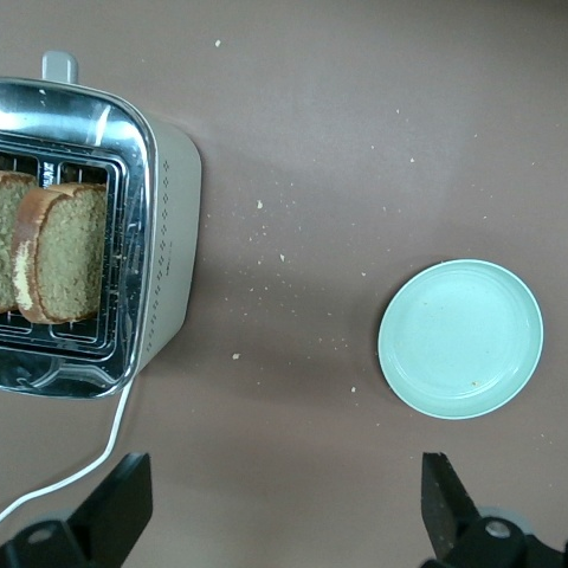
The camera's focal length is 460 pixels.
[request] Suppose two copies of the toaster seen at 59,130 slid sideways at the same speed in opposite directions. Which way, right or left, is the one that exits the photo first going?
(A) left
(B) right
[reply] (A)
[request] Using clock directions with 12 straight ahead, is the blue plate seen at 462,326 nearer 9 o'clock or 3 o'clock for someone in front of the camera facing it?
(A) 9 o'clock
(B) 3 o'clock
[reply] (A)
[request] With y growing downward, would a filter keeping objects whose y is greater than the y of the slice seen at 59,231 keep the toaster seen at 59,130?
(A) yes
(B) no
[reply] (B)
